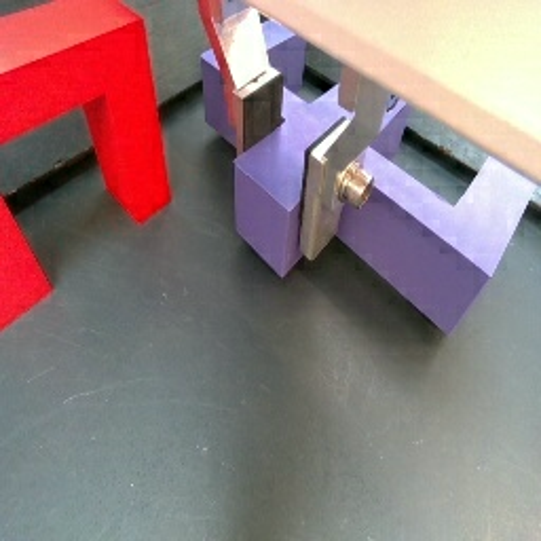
Q1. Tell me the distance between the camera and the point at (396, 199).
Options: 23.8 cm | 14.4 cm
A1. 14.4 cm

Q2. how far is the point at (237, 480) from the point at (461, 231) in real life
Options: 17.0 cm | 11.5 cm
A2. 11.5 cm

Q3. Who is nearer to the camera, the point at (96, 43) or the point at (461, 231)?
Options: the point at (96, 43) | the point at (461, 231)
A3. the point at (96, 43)

Q4. Which of the point at (372, 216) and the point at (26, 271) is at the front, depth-wise?
Options: the point at (26, 271) | the point at (372, 216)
A4. the point at (26, 271)

Q5. Say the depth of the point at (330, 30).
Options: 4.0 cm | 7.0 cm
A5. 7.0 cm

